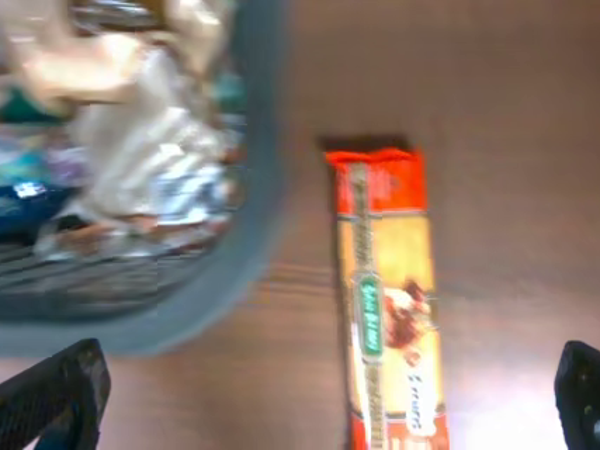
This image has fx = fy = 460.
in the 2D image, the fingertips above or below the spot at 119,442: above
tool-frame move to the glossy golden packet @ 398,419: right by 5.7cm / down by 27.9cm / forward by 21.5cm
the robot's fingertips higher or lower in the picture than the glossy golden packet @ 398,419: higher
